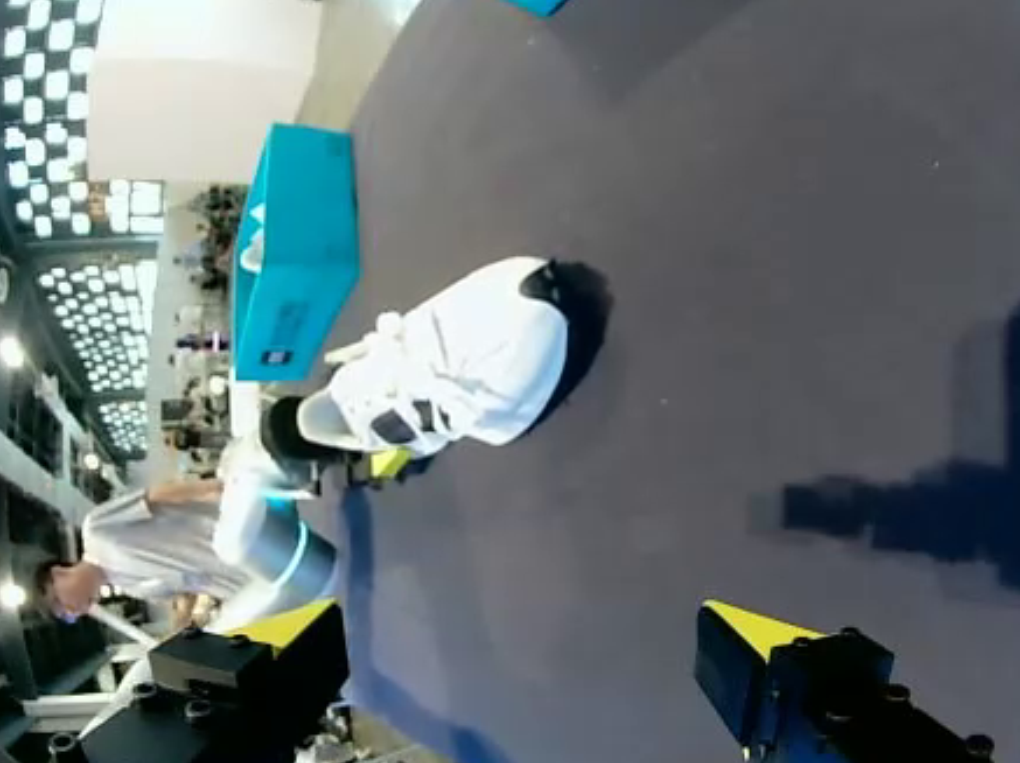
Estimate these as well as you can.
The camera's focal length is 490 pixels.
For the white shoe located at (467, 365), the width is nine centimetres.
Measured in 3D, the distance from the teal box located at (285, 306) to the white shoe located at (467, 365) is forty-seven centimetres.
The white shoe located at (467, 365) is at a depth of thirty centimetres.
